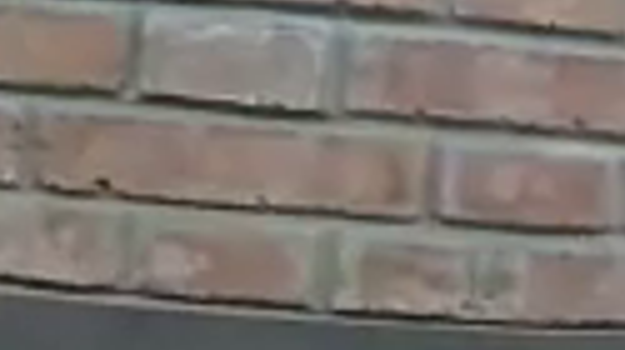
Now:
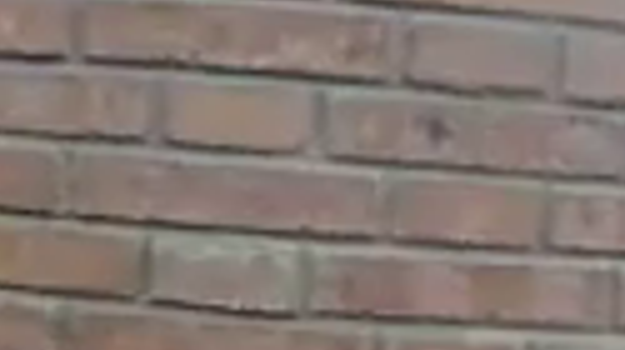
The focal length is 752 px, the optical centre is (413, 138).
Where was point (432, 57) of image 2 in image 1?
out of view
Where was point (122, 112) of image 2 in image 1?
out of view
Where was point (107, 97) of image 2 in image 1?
out of view
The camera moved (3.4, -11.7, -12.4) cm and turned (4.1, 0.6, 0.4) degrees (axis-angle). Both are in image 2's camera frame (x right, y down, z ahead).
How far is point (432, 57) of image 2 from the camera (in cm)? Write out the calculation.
Match in image 1: out of view, so can't triangulate
Depth ~ 57.0 cm
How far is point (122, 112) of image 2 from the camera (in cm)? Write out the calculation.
Match in image 1: out of view, so can't triangulate
Depth ~ 55.0 cm
